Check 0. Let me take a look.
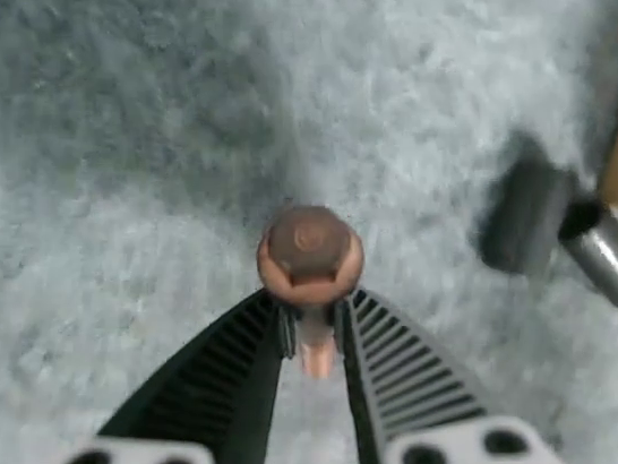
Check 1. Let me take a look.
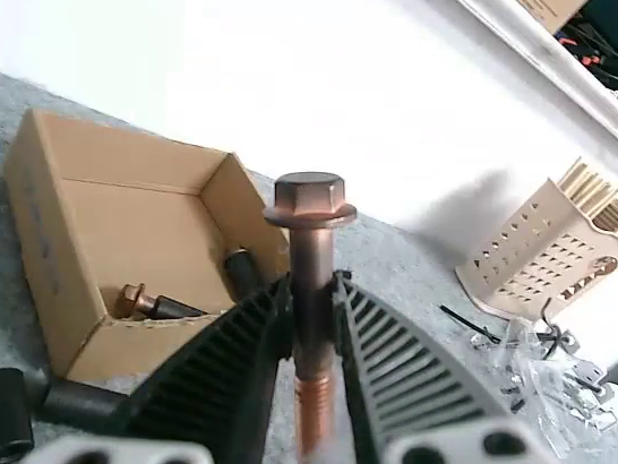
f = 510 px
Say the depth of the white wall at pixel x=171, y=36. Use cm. 41.0 cm.
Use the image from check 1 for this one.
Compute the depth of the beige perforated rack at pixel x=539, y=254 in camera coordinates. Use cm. 54.0 cm.
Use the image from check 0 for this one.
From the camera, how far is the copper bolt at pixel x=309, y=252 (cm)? 10.1 cm.
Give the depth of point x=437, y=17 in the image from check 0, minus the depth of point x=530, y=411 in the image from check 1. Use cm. -31.6 cm.
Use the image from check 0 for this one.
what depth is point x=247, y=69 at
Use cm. 14.6 cm.
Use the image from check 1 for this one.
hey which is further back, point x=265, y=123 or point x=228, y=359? Point x=265, y=123.
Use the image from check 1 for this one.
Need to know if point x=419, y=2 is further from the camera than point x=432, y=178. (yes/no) No.
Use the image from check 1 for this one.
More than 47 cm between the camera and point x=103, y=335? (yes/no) No.
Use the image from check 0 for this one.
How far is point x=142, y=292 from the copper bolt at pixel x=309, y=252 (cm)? 6.9 cm.
